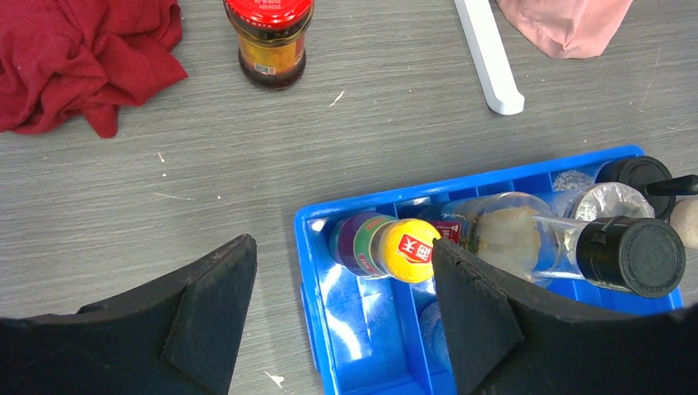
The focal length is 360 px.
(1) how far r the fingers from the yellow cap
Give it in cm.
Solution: 4.5 cm.
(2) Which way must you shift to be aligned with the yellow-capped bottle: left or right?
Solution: Right.
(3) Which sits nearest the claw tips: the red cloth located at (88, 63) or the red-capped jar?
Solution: The red-capped jar.
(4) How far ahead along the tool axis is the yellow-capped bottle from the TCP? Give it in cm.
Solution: 2.1 cm.
